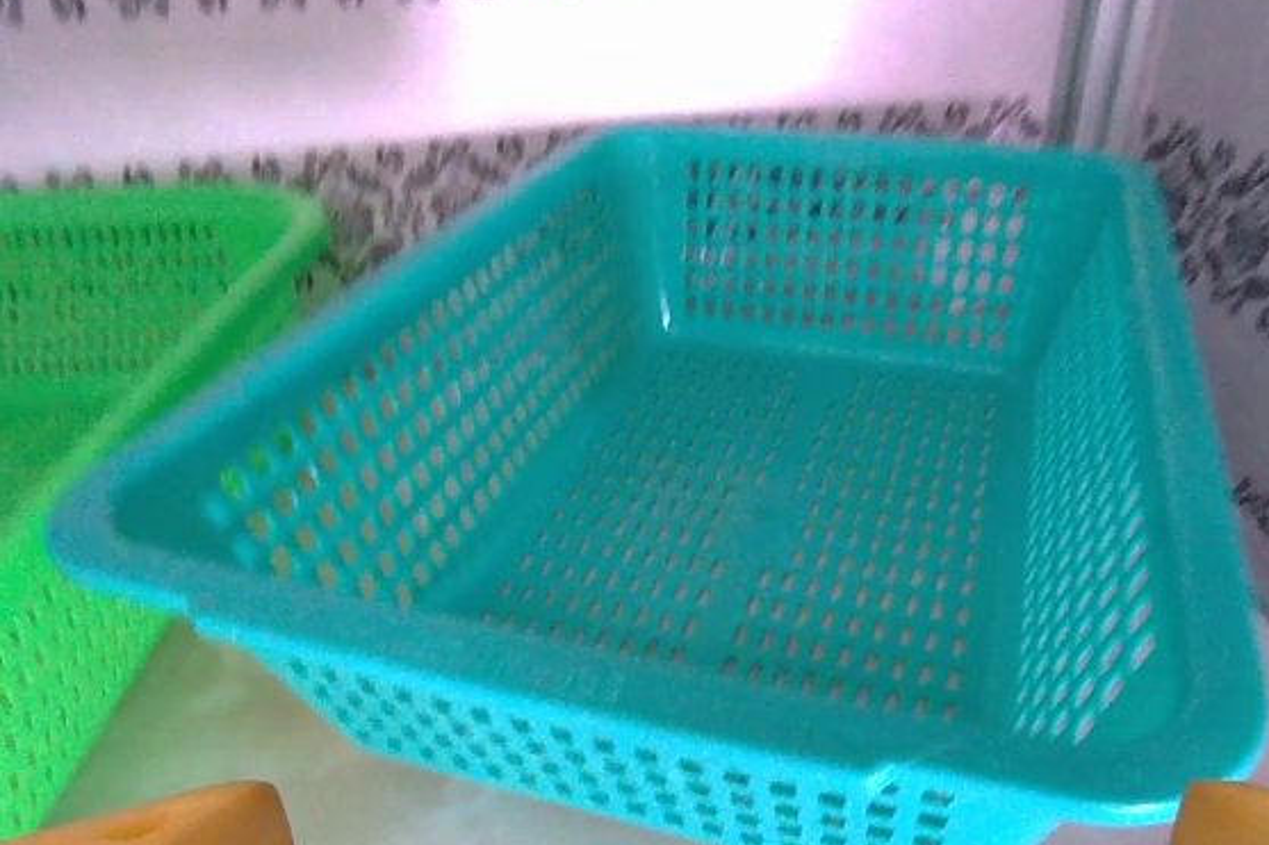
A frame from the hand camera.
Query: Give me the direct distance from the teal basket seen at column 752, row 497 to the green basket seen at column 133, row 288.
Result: 31.7 centimetres
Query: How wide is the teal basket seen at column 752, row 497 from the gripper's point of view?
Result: 26.0 centimetres
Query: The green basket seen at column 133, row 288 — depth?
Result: 42.6 centimetres
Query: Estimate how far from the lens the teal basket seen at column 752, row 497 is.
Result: 37.0 centimetres
